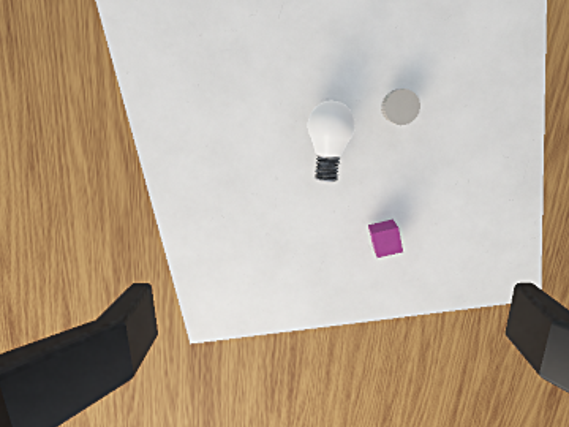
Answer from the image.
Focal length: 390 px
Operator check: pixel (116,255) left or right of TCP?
Left, I think.
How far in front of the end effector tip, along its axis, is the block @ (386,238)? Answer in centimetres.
It's 28.3 centimetres.
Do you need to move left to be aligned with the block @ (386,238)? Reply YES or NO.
NO.
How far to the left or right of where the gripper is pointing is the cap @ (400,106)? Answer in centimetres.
From here, 9.0 centimetres right.
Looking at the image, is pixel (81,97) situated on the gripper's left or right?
Left, that's it.
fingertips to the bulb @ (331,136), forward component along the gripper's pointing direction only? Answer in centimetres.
About 27.2 centimetres along the axis.
